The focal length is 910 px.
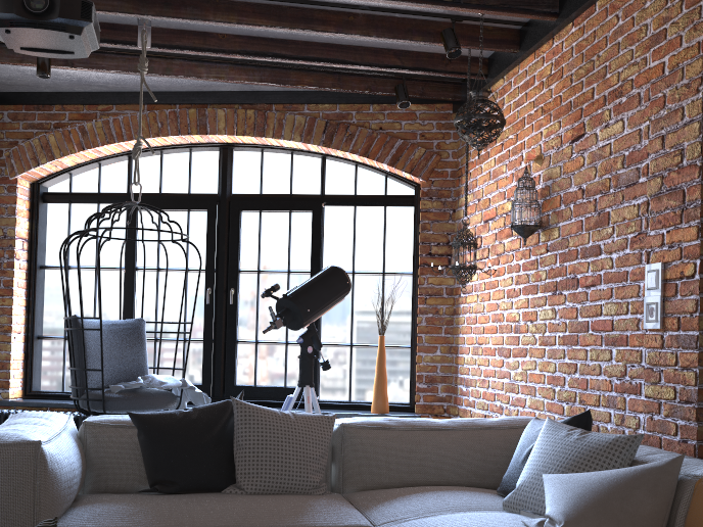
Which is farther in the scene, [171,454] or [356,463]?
[356,463]

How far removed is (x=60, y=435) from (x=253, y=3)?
8.19 ft

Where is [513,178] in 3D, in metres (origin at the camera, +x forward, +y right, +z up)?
(5.14, 0.91, 0.48)

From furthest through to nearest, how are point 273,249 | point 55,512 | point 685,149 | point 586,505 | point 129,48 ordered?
1. point 273,249
2. point 129,48
3. point 685,149
4. point 55,512
5. point 586,505

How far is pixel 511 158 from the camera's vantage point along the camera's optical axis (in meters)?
5.19

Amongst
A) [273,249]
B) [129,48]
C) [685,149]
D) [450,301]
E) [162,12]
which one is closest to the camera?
[685,149]

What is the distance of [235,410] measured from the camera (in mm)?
3525

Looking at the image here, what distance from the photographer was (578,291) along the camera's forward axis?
4.22 m

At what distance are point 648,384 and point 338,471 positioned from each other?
132 centimetres

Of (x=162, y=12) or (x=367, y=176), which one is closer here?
(x=162, y=12)

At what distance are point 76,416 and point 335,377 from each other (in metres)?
38.2

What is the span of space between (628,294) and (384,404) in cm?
269

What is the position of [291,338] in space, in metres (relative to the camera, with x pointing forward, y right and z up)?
(44.13, -2.92, -3.68)

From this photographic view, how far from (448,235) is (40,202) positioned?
120 inches

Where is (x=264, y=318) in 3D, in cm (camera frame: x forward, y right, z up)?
(4418, -426, -268)

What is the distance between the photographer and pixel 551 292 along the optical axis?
4.53m

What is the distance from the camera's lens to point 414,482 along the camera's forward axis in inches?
149

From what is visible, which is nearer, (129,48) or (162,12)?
(162,12)

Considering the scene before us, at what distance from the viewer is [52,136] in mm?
6511

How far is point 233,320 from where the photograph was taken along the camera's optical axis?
6.55m

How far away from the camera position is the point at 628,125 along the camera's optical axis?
12.5 ft

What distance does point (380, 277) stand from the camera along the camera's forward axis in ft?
145

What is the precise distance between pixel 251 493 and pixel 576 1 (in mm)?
2693
